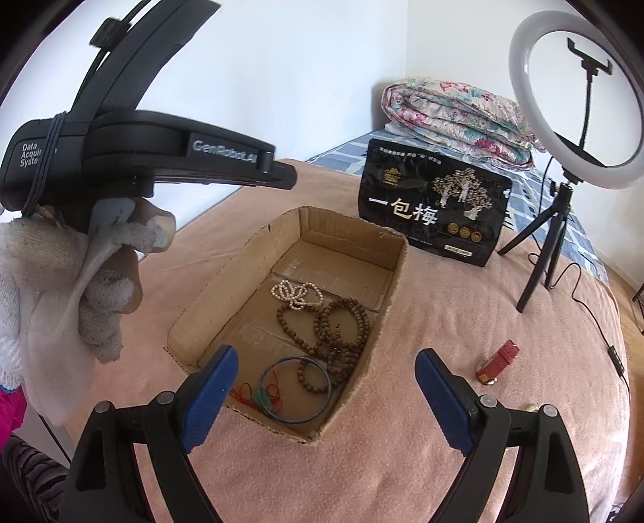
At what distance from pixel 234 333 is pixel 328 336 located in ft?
0.36

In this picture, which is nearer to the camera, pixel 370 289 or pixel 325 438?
pixel 325 438

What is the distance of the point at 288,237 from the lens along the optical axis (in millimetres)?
355

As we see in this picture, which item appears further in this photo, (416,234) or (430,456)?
(416,234)

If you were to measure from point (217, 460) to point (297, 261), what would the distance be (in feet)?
0.89

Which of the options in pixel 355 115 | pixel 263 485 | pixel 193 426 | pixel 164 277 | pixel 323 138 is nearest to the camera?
pixel 193 426

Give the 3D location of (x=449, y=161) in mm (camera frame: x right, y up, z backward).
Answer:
(184, 171, -299)

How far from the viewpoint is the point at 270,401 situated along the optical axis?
0.21 m

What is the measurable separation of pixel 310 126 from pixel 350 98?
0.898ft

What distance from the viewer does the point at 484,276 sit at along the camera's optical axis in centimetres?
34.0

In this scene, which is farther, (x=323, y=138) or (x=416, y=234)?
(x=323, y=138)

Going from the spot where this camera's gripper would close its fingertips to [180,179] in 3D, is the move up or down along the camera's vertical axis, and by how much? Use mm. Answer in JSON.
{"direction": "up", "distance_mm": 79}

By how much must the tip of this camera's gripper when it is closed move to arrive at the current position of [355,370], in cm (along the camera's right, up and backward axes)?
(2.8, -5.0, -9.4)

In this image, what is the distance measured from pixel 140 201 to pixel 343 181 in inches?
19.65

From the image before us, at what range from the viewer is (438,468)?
167 mm

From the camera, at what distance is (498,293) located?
316 millimetres

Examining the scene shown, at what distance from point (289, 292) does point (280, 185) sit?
0.17m

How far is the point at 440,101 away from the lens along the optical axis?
0.74 meters

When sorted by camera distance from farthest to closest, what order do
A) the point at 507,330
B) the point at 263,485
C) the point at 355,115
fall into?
the point at 355,115 > the point at 507,330 > the point at 263,485

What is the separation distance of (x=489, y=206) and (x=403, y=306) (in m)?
0.21

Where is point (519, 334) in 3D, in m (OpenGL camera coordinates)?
(0.277, -0.079, -0.264)

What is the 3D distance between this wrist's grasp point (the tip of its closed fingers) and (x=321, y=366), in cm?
11.8

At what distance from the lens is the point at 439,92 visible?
69.6 centimetres

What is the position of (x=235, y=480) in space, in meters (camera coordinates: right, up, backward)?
(-0.083, -0.190, -0.164)

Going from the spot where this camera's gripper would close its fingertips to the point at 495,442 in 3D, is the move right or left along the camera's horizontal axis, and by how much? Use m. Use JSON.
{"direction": "right", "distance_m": 0.050}

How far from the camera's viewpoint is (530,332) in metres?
0.26

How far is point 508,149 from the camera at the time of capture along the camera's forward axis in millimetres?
716
